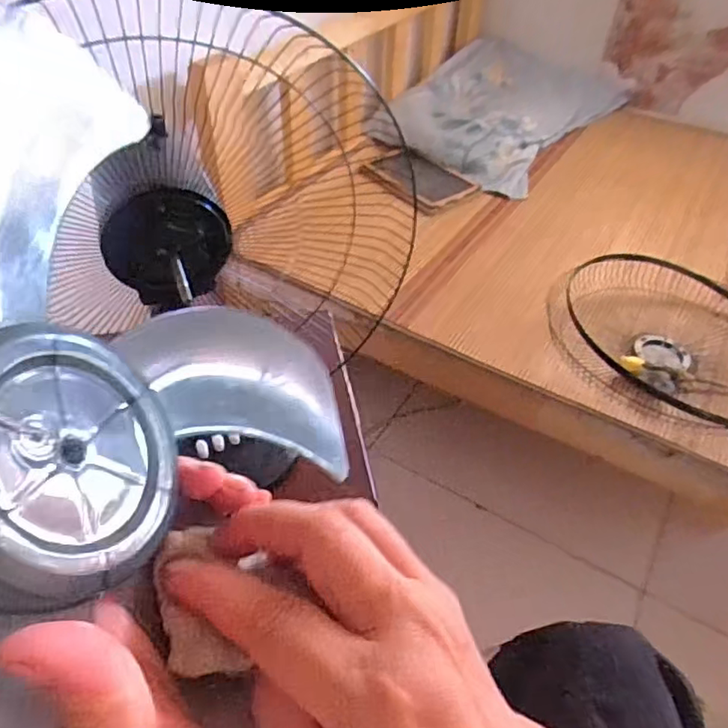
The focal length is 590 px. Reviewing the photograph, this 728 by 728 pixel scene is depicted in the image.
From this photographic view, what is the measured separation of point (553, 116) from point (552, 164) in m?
0.233

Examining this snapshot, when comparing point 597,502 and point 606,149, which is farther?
point 606,149

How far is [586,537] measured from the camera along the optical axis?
3.783 feet

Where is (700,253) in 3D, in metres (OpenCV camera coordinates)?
(0.667, -0.219, 1.170)

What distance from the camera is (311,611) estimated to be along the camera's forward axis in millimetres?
187

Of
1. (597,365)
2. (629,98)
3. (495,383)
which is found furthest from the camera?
(629,98)

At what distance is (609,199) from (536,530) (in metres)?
0.744

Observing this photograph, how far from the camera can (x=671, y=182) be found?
1.400 m

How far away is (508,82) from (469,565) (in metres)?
1.296

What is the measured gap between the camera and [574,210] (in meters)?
1.293

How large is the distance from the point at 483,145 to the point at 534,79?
0.463 meters

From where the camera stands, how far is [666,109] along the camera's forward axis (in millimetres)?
1567

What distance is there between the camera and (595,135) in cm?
154.0

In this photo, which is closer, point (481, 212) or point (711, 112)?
point (481, 212)

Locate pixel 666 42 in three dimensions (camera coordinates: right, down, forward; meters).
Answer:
(0.775, -0.825, 1.515)

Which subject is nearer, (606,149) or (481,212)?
(481,212)

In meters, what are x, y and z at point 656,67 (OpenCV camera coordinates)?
(0.766, -0.775, 1.546)

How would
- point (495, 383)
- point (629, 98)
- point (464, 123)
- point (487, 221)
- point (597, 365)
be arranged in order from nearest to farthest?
point (597, 365)
point (495, 383)
point (487, 221)
point (464, 123)
point (629, 98)

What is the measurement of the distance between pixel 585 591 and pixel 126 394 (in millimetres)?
1171

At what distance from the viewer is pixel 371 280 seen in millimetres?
574

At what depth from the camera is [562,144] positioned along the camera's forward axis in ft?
4.997

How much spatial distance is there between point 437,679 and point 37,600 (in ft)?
0.379

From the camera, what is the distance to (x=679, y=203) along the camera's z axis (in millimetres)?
1308
